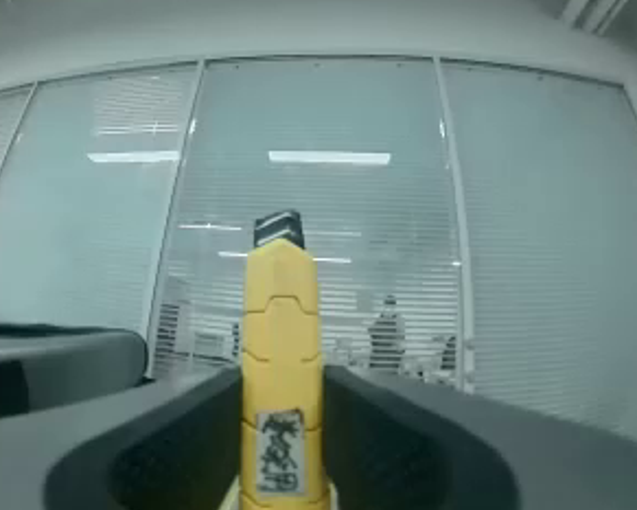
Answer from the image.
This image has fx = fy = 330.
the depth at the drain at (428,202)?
I can't spot any drain.
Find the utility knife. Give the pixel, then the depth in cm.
(279,465), 10.6 cm
